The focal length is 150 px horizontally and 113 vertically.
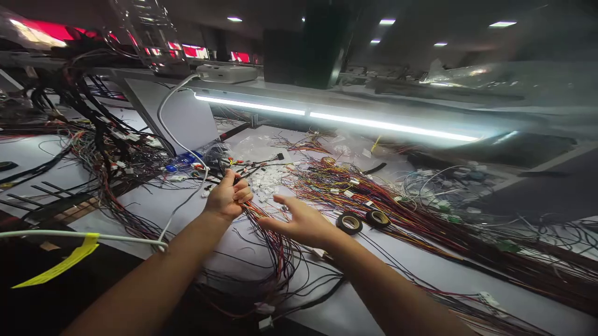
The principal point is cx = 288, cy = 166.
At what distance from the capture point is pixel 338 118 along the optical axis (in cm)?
29.5

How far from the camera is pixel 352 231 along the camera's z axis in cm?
37.2

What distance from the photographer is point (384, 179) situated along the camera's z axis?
1.767 ft

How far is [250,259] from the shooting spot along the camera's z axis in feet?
1.01

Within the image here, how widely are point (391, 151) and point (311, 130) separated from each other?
44.6 centimetres

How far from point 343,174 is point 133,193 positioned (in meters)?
0.68

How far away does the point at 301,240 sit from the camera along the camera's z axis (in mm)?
213

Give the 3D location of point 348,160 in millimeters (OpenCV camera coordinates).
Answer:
(245, -35, 606)

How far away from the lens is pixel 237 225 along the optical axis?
1.211 ft

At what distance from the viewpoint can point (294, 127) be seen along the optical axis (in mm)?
918

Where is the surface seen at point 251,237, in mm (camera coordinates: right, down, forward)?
(-88, 225, 353)

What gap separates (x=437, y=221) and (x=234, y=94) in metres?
0.68

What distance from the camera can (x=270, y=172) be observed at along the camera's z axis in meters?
0.55

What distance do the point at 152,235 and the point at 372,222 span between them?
1.777 ft

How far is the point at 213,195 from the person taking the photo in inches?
10.78

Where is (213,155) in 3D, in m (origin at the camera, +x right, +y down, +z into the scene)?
(-0.252, -0.049, 0.493)

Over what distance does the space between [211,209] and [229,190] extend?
2.05 inches
